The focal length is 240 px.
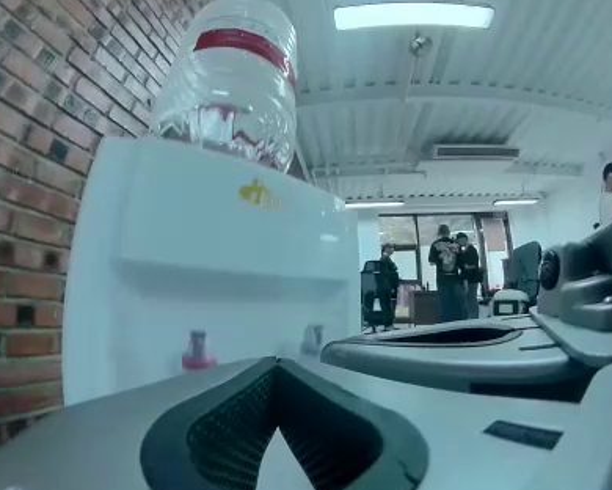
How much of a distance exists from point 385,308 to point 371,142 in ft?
8.060

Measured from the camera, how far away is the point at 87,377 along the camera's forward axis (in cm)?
10.7

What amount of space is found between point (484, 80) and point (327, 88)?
1.868 m

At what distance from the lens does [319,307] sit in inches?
10.62

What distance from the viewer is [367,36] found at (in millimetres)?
1721

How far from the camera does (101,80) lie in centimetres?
40.5

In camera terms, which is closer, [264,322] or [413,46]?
[264,322]

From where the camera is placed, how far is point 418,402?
0.224 feet

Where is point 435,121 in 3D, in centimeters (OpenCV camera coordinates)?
(180.1, -165.5, 282.5)

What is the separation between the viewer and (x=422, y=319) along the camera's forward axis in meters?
4.057

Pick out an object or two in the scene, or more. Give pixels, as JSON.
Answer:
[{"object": "long fluorescent tube", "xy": [411, 16]}]

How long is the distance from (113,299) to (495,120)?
418.0cm

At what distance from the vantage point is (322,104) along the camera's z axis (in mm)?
2422

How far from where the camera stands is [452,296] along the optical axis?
3.317 m

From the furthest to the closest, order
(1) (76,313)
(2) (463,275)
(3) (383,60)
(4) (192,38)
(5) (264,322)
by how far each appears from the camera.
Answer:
(2) (463,275) > (3) (383,60) > (4) (192,38) > (5) (264,322) > (1) (76,313)

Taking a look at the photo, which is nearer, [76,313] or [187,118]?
[76,313]

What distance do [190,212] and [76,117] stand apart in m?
0.557

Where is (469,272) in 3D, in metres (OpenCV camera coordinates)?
(2.691, 0.470, 3.523)
